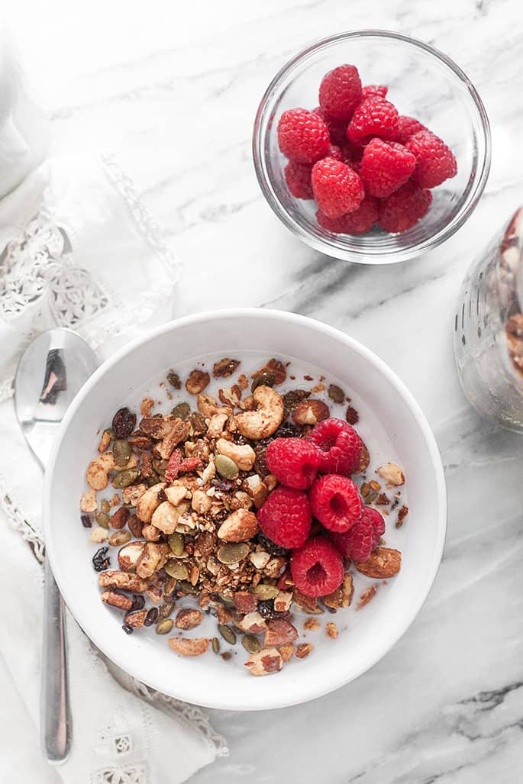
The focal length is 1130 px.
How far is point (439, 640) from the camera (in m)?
0.46
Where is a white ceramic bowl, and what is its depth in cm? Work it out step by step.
Pixel: (364, 622)
Opposite edges: (172, 321), (320, 695)
Span in pixels = √((320 - 172)² + (695 - 321)²) = 402 px
Actual span ≈ 15.5 cm
Distance from the camera = focal length × actual span / span in pixels = 1130 × 15.5 / 402 = 43.6 cm
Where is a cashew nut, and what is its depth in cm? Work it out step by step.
Pixel: (262, 414)
Opposite edges: (248, 437), (275, 391)
Span in pixels = √((275 - 248)² + (437 - 391)²) = 53 px
Actual span ≈ 2.1 cm
Distance from the camera = focal length × actual span / span in pixels = 1130 × 2.1 / 53 = 44.8 cm
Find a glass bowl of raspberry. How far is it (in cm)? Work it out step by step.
Pixel: (372, 147)
Opposite edges: (259, 110), (483, 182)
Span in pixels = √((483 - 259)² + (182 - 110)²) = 235 px
Actual span ≈ 9.4 cm
Distance from the camera = focal length × actual span / span in pixels = 1130 × 9.4 / 235 = 45.2 cm
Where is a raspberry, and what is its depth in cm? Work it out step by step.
Pixel: (285, 517)
Opposite edges: (283, 488), (288, 546)
Span in pixels = √((288 - 283)² + (546 - 488)²) = 58 px
Actual span ≈ 2.2 cm
Distance from the camera = focal length × actual span / span in pixels = 1130 × 2.2 / 58 = 42.9 cm
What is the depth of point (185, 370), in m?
0.46
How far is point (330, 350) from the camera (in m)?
0.44
